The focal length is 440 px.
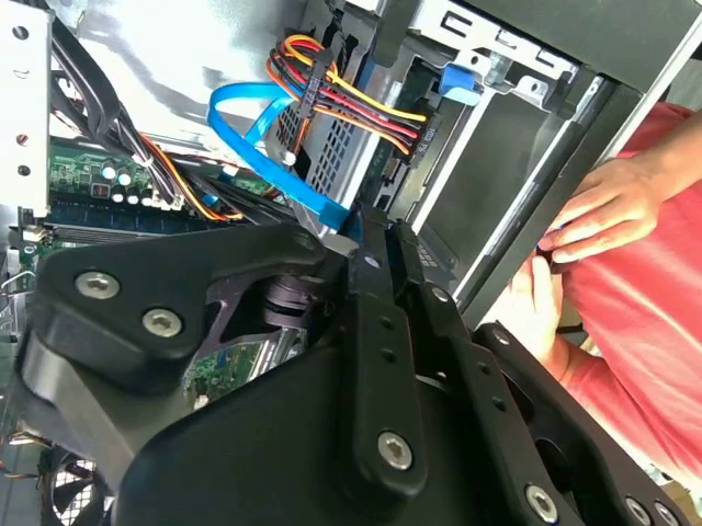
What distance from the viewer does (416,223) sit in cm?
21.6

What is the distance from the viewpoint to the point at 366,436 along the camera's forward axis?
6.2 centimetres

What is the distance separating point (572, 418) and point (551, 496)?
0.034 meters

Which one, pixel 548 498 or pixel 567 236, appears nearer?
pixel 548 498

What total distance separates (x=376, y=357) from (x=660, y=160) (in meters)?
0.552

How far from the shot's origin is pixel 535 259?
467 mm

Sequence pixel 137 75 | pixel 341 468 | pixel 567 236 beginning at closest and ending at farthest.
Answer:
1. pixel 341 468
2. pixel 137 75
3. pixel 567 236

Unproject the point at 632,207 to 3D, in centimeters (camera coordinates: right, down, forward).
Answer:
(29.1, -5.5, 44.2)

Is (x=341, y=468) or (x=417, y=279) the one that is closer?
(x=341, y=468)

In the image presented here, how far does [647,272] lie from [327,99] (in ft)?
2.041

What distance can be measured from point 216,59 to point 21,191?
18.2cm

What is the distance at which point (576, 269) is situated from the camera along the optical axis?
701 mm

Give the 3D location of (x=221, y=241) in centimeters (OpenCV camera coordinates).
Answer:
(-2.8, -0.4, 9.5)

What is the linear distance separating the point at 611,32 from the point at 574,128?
4.1 cm

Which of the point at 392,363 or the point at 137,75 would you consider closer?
the point at 392,363

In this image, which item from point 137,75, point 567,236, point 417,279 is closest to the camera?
point 417,279

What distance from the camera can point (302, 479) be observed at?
0.198 ft

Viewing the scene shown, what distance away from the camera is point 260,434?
6.4 cm

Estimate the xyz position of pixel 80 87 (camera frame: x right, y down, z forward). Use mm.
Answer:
(-98, -64, 158)

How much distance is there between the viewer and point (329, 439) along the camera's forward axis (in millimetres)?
68

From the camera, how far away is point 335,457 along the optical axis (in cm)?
6.5

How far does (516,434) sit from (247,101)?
0.943ft

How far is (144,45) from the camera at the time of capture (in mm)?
262
